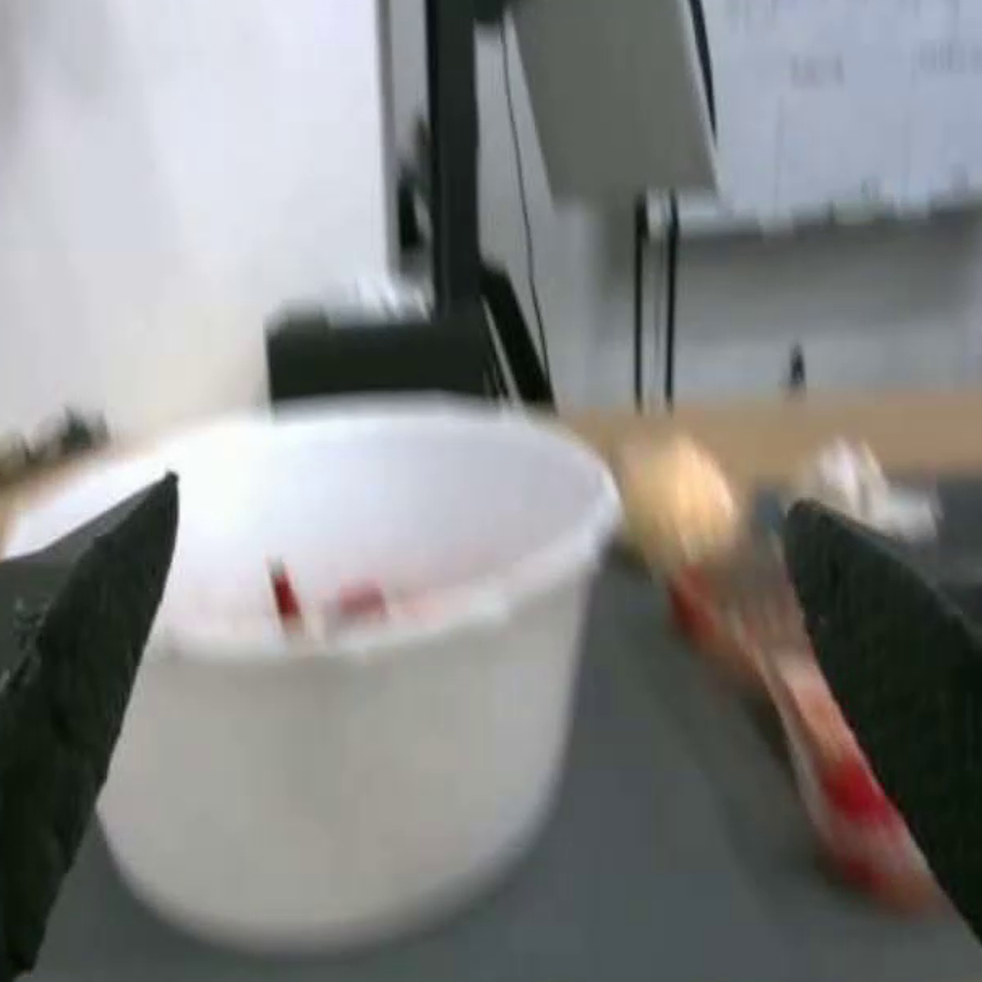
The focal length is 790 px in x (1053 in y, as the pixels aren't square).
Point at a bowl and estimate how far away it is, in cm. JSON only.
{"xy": [354, 653], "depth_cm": 22.9}
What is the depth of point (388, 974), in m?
0.252
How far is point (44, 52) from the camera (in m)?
0.779
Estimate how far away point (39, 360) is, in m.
0.847
